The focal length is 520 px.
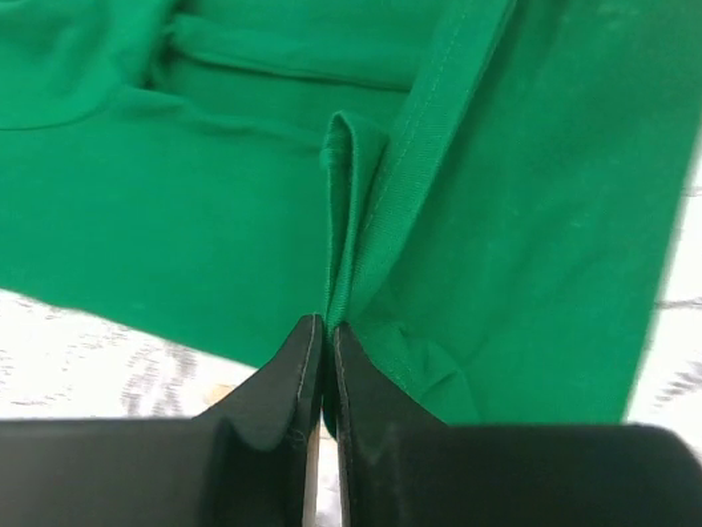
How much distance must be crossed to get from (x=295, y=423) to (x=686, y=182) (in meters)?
0.207

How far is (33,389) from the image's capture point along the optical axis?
0.824ft

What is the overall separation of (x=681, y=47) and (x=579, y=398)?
14.6 cm

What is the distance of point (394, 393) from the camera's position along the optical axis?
91 mm

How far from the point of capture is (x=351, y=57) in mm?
233

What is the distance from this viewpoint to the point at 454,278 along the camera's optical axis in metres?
0.200

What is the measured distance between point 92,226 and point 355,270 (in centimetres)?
16.2

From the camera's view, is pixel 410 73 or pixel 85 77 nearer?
pixel 410 73

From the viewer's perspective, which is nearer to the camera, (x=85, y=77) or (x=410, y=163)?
(x=410, y=163)

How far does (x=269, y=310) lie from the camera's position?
231mm

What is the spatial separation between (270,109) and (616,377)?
18.5 cm

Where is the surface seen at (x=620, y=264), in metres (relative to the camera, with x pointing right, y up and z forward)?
(0.108, 0.000, 0.212)

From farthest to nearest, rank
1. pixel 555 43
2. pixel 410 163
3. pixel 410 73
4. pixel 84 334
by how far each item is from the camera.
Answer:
pixel 84 334 > pixel 410 73 > pixel 555 43 > pixel 410 163

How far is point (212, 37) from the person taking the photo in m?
0.241

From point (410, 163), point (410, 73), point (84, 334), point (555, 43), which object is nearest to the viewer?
point (410, 163)

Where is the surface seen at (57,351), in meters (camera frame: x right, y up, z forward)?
(-0.145, -0.044, 0.251)

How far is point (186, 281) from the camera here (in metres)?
0.238

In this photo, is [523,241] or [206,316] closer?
[523,241]

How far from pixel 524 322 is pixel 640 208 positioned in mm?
65

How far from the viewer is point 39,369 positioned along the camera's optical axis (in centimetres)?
25.2

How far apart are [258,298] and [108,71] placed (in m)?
0.133

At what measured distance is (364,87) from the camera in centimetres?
23.2

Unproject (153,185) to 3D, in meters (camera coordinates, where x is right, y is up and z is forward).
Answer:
(-0.093, 0.037, 0.243)
